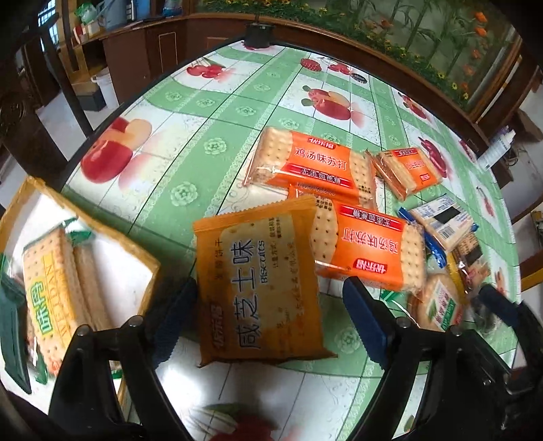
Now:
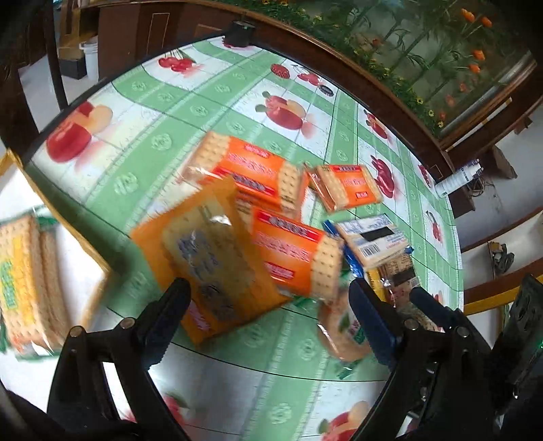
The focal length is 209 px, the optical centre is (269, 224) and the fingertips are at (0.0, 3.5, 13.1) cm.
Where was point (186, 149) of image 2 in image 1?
[244, 150]
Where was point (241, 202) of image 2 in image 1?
[320, 197]
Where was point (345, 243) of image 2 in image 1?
[424, 229]
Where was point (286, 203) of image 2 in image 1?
[364, 193]
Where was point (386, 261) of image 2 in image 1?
[458, 242]
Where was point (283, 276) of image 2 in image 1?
[376, 271]
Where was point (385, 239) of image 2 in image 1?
[455, 219]
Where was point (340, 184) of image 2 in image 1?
[404, 168]
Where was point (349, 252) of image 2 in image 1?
[429, 237]
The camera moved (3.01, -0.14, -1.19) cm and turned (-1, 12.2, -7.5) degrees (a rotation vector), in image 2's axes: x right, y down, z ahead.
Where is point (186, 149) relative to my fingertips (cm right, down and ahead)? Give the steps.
Same point in image 1: (244, 150)
Lens distortion: too large to triangulate
Estimated depth ≈ 18.4 cm
Right of the camera ≈ -8.1 cm
Down from the camera ≈ -7.3 cm
From the fingertips = (right, down, depth) - fingertips = (-8.1, -7.3, 18.4) - (0.0, 3.5, 13.1) = (-8.1, -10.8, 5.3) cm
Would closing now pinch that exact spot? no
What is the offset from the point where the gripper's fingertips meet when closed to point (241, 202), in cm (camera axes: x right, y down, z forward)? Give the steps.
Same point in image 1: (320, 197)
Lens distortion: small
Corrected for the turn = (320, 197) rotated by (1, -12.2, 7.5) degrees = (278, 198)
Parallax in x = 278 - 241 = 37 px
Pixels from centre = 278 - 269 = 9 px
Depth = (focal length · move right - pixels from centre · move ahead) / parallax = (209 · 3.01 - 9 · (-1.19)) / 37 = (629.09 - (-10.71)) / 37 = 639.8 / 37 = 17.3 cm
Right of the camera = (x - centre x) · depth / focal length = (241 - 269) · 17.3 / 209 = -2.3 cm
Down from the camera = (y - centre y) · depth / focal length = (202 - 224) · 17.3 / 209 = -1.8 cm
From the fingertips = (right, down, depth) - fingertips = (-2.3, -1.8, 17.3) - (0.0, 3.5, 13.1) = (-2.3, -5.3, 4.2) cm
Would closing now pinch that exact spot? no
